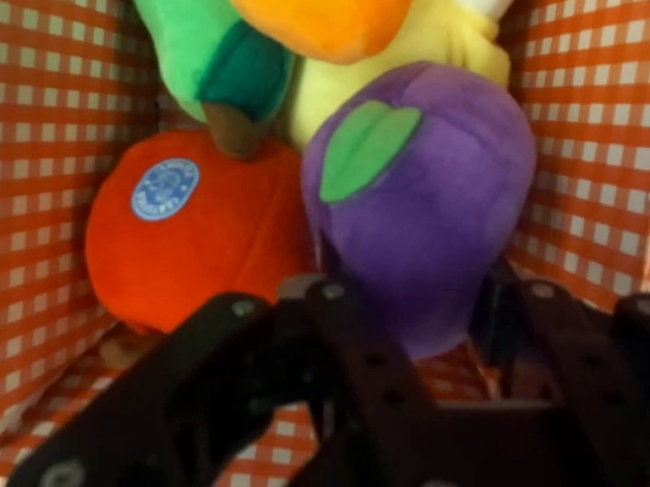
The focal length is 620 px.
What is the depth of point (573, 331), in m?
0.106
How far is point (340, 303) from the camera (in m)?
0.122
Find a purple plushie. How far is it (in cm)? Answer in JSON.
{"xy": [422, 151], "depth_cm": 13.5}
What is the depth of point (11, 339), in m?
0.190
